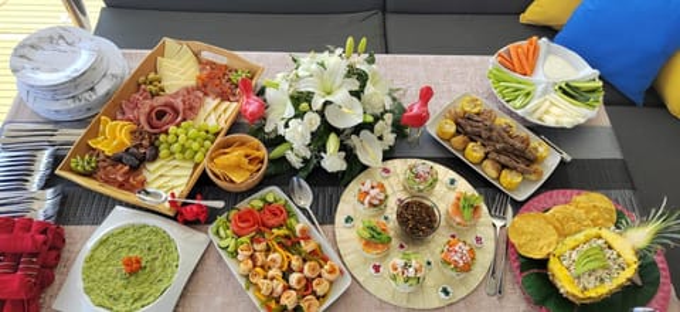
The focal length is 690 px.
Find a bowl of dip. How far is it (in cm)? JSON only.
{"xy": [548, 87], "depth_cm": 171.4}
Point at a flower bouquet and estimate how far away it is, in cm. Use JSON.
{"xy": [329, 114], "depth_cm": 142.4}
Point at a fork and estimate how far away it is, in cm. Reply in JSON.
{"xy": [497, 224], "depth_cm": 150.1}
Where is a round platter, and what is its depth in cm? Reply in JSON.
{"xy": [425, 248], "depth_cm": 146.8}
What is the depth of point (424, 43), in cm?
216.1
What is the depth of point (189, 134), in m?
1.547
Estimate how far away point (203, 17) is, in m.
2.209
